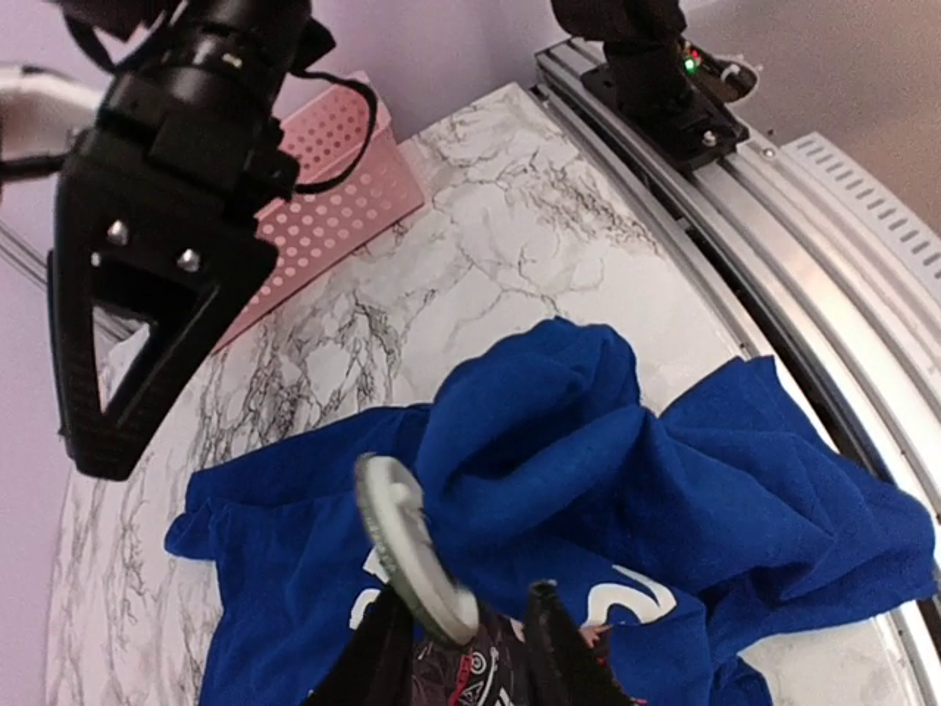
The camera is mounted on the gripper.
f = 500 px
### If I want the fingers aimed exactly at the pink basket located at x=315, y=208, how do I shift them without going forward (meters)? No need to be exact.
left by 0.13 meters; up by 0.03 meters

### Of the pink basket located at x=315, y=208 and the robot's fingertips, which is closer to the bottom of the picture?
the robot's fingertips

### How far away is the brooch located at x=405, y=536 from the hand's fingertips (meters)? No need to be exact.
0.02 meters

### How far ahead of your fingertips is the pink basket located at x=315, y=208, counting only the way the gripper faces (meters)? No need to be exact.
0.34 meters

